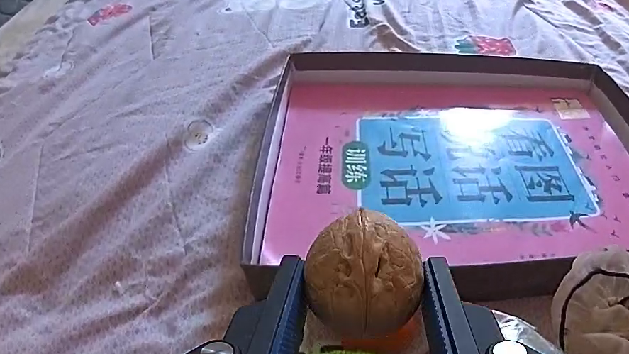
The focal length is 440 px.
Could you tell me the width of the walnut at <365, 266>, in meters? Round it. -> 0.03 m
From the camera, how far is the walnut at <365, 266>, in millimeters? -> 105 mm
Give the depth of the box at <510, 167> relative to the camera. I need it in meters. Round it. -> 0.31 m
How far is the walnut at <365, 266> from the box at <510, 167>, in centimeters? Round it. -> 24 cm
